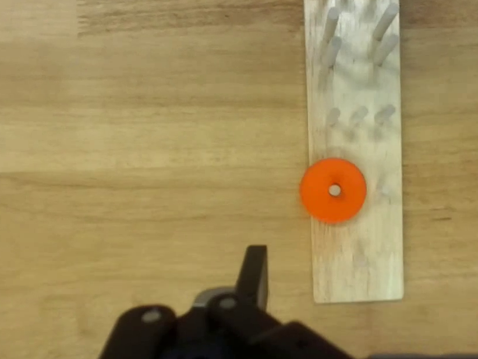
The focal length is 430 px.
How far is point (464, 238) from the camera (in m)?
0.264
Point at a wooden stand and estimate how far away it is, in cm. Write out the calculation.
Pixel: (357, 262)
Edge pixels: (308, 151), (401, 150)
Apparent size = √((401 - 308)² + (151 - 150)²) = 93 px
Actual size ≈ 5.5 cm
Distance = focal length · actual size / apparent size = 430 · 5.5 / 93 = 25.4 cm
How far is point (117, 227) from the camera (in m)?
0.261
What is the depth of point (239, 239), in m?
0.263
